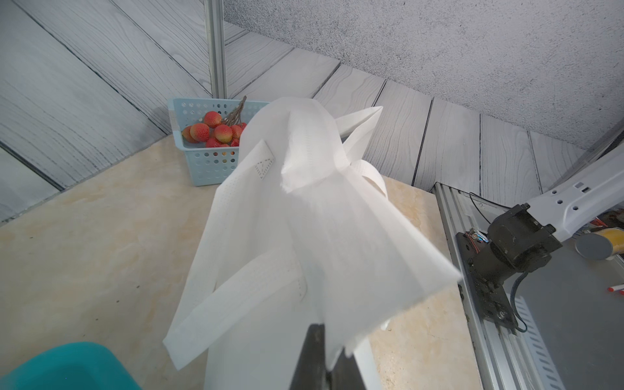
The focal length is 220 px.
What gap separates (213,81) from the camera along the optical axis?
602mm

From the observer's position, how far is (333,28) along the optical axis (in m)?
0.531

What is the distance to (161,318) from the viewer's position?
261mm

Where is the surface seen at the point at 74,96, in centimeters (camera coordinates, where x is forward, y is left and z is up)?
(34.5, 38.6, 16.0)

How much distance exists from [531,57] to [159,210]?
81.3 cm

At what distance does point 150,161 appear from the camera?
43.6 centimetres

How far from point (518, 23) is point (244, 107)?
62.8 centimetres

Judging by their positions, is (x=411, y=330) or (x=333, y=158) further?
(x=411, y=330)

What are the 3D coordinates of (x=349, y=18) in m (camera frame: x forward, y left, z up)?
(0.516, -0.074, 0.413)

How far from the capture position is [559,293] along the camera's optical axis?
1.579 ft

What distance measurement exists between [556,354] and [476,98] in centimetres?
53.5

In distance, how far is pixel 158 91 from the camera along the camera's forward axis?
0.471 meters

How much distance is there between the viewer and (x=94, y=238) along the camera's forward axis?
0.304 meters

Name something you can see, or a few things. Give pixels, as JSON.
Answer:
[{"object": "white fabric", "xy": [304, 219]}]

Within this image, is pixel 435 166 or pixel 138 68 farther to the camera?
pixel 435 166

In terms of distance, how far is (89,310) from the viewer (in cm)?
24.9

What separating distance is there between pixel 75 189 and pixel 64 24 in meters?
0.228

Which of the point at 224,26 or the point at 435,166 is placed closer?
the point at 224,26
